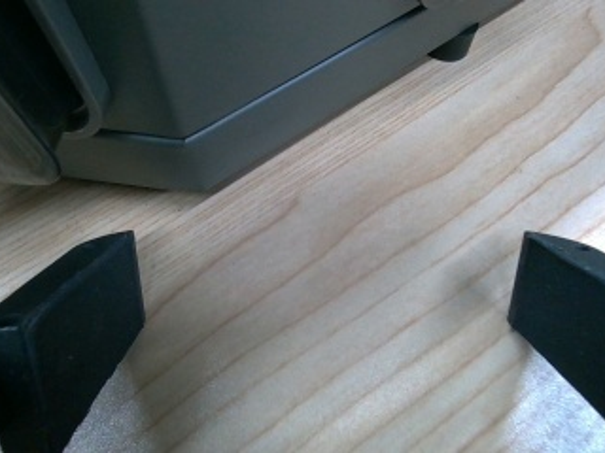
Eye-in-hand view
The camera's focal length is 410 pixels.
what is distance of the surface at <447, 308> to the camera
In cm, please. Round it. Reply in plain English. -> 12 centimetres from the camera.
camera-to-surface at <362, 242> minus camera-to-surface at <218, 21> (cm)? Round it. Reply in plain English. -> About 4 centimetres.
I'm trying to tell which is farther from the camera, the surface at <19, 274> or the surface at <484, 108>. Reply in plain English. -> The farther one is the surface at <484, 108>.
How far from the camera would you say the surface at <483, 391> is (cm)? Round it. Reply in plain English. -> I'd say 11 centimetres.
